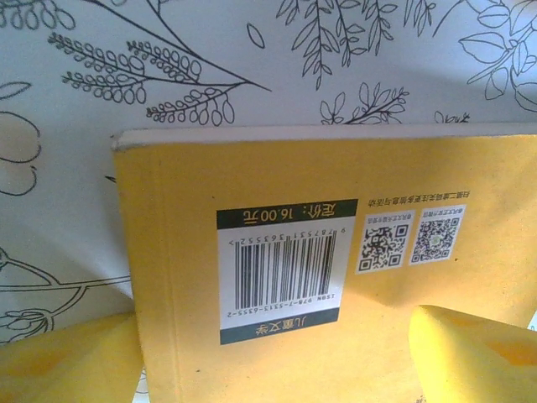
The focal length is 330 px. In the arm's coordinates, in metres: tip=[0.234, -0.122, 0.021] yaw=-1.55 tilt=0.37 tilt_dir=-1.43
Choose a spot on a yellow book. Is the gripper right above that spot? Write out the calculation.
Yellow book: at (288, 247)
Spot straight below the gripper: (277, 321)
Error right in the image ≈ 0.002 m
Error up in the image ≈ 0.028 m
Image right, in the arm's axes = (cos(yaw), sin(yaw)) = (cos(-1.55), sin(-1.55)) = (0.021, -1.000)
Image up, in the arm's axes = (-sin(yaw), cos(yaw)) = (1.000, 0.021)
Move = error right × image right + error up × image up = 0.002 × (0.021, -1.000) + 0.028 × (1.000, 0.021) = (0.028, -0.001) m
Target = tip + move = (0.234, -0.122) + (0.028, -0.001) = (0.262, -0.123) m
Length of the move = √(0.028² + (-0.001)²) = 0.028 m
Lined up (within 0.02 m)? 0.028 ≥ 0.02, so no
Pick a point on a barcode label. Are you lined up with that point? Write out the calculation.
Barcode label: at (282, 270)
Spot straight below the gripper: (277, 321)
Error right in the image ≈ -0.001 m
Error up in the image ≈ 0.021 m
Image right, in the arm's axes = (cos(yaw), sin(yaw)) = (cos(-1.55), sin(-1.55)) = (0.021, -1.000)
Image up, in the arm's axes = (-sin(yaw), cos(yaw)) = (1.000, 0.021)
Move = error right × image right + error up × image up = -0.001 × (0.021, -1.000) + 0.021 × (1.000, 0.021) = (0.021, 0.001) m
Target = tip + move = (0.234, -0.122) + (0.021, 0.001) = (0.255, -0.121) m
Length of the move = √(0.021² + 0.001²) = 0.021 m
Lined up (within 0.02 m)? 0.021 ≥ 0.02, so no
